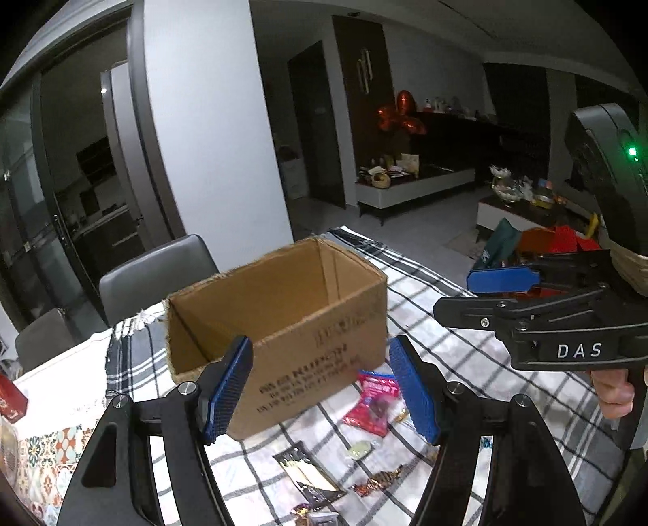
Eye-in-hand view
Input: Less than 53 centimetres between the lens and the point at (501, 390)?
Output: Yep
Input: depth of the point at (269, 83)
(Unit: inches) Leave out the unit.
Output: 107
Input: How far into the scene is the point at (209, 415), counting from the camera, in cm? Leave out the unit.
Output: 7
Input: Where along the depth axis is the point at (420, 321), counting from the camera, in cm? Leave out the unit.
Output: 39
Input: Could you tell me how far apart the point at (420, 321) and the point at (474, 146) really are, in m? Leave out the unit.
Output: 3.86
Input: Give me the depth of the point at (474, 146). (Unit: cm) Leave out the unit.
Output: 288
